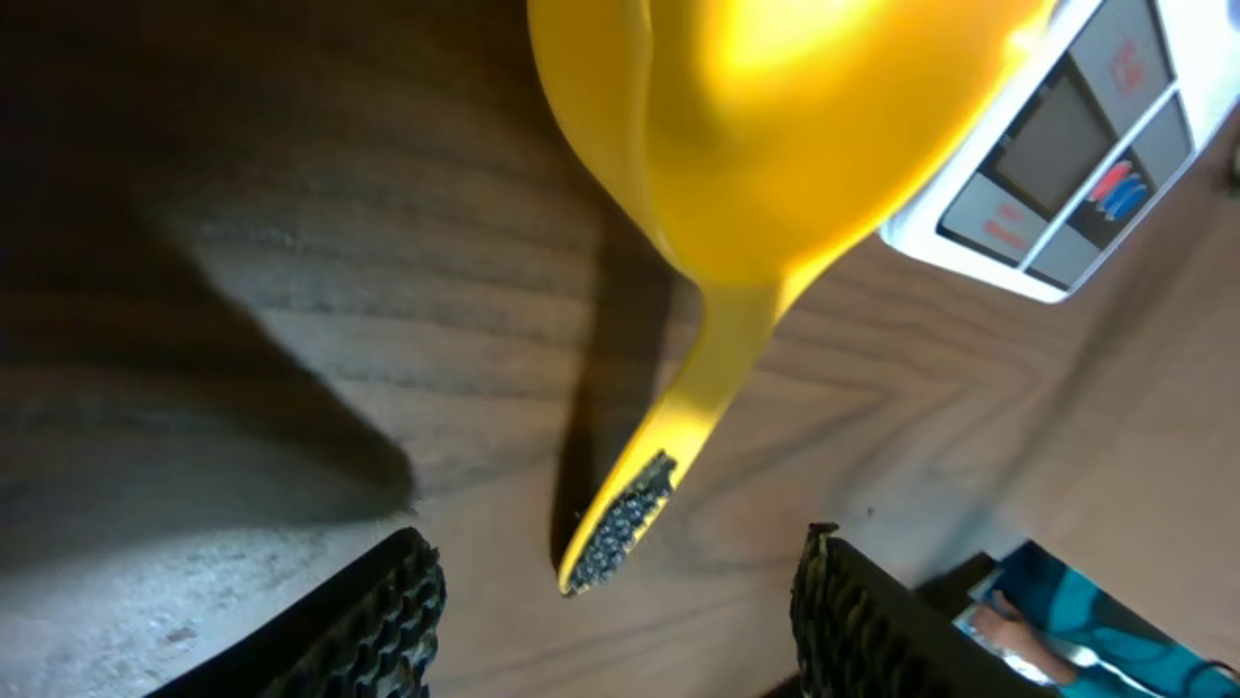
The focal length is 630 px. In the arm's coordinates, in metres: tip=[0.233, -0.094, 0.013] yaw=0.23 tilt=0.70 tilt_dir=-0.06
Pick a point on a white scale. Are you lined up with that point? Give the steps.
White scale: pixel (1109, 113)
Spot straight below the gripper: (522, 465)
Error right in the picture ~ 0.146 m
Error up in the picture ~ 0.043 m
Picture right, in the arm's axes = (cos(yaw), sin(yaw)) = (cos(0.23), sin(0.23)) = (0.974, 0.228)
Picture up, in the arm's axes = (-sin(yaw), cos(yaw)) = (-0.228, 0.974)
Move = error right * picture right + error up * picture up = 0.146 * (0.974, 0.228) + 0.043 * (-0.228, 0.974) = (0.132, 0.075) m
New position = tip + move = (0.233, -0.094) + (0.132, 0.075) = (0.365, -0.019) m
Distance to move = sqrt(0.132**2 + 0.075**2) = 0.152 m
Lined up (within 0.02 m)? 0.152 >= 0.02, so no
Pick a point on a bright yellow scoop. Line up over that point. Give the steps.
Bright yellow scoop: pixel (764, 117)
Spot straight below the gripper: (522, 465)
Error right in the picture ~ 0.033 m
Error up in the picture ~ 0.059 m
Picture right, in the arm's axes = (cos(yaw), sin(yaw)) = (cos(0.23), sin(0.23)) = (0.974, 0.228)
Picture up, in the arm's axes = (-sin(yaw), cos(yaw)) = (-0.228, 0.974)
Move = error right * picture right + error up * picture up = 0.033 * (0.974, 0.228) + 0.059 * (-0.228, 0.974) = (0.019, 0.065) m
New position = tip + move = (0.233, -0.094) + (0.019, 0.065) = (0.252, -0.029) m
Distance to move = sqrt(0.019**2 + 0.065**2) = 0.068 m
Lined up to begin with (within 0.02 m)? 0.068 >= 0.02, so no
